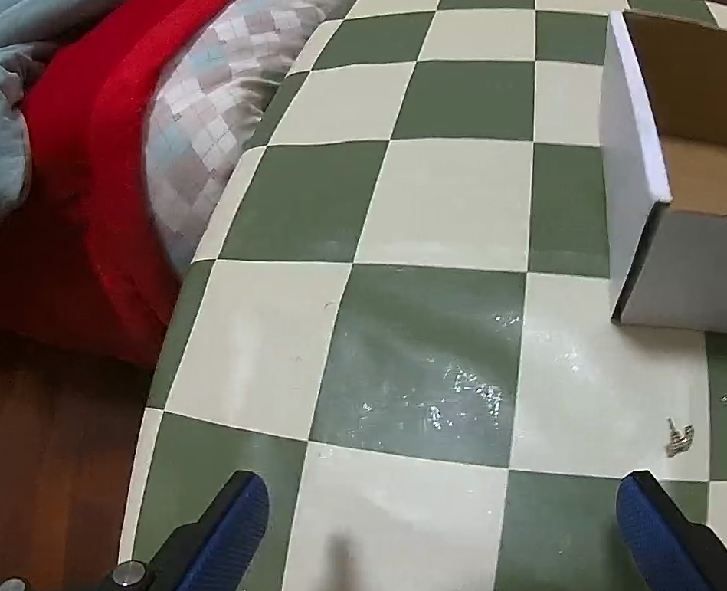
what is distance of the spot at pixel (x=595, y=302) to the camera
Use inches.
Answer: Maybe 6.7 inches.
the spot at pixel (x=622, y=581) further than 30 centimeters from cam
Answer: no
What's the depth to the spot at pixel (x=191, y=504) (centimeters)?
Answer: Close to 17.4 centimeters.
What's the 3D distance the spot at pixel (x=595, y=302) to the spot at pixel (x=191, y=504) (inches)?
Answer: Somewhere around 7.3 inches.
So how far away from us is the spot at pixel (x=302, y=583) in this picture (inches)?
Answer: Approximately 5.8 inches.
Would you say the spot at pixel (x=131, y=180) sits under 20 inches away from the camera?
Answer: yes
